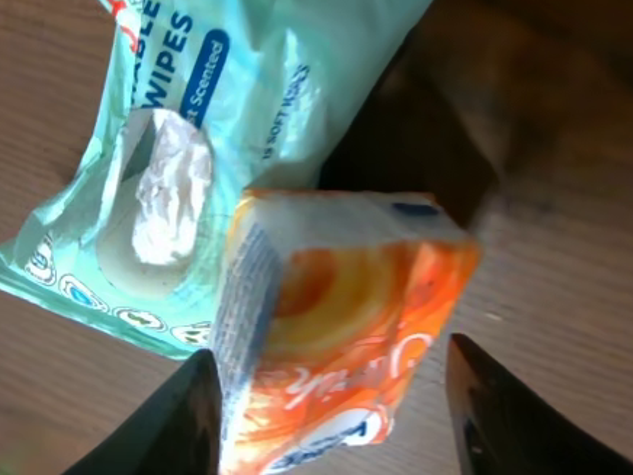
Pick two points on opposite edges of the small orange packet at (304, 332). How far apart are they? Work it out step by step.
Physical span ≈ 5.3 cm
Edge pixels: (212, 332), (439, 332)
Apparent span = 439 - 212 = 227 px
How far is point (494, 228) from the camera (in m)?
0.121
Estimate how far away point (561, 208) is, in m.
0.115
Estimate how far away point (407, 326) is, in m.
0.105
